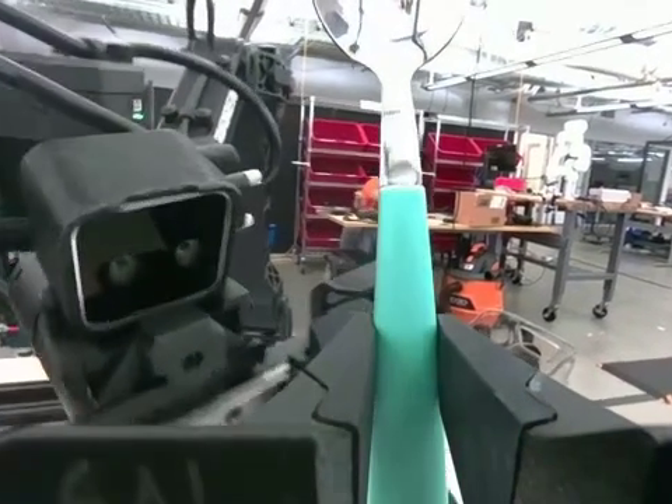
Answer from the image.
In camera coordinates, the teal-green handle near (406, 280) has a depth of 0.10 metres.
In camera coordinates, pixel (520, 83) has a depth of 5.14 metres.
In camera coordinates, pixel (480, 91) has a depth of 5.21 metres.
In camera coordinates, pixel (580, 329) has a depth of 3.32 metres.
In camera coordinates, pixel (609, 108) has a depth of 5.21 metres.
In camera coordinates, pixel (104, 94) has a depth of 0.17 metres.
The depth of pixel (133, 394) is 0.14 metres.
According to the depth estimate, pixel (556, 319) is 3.48 metres from the camera.
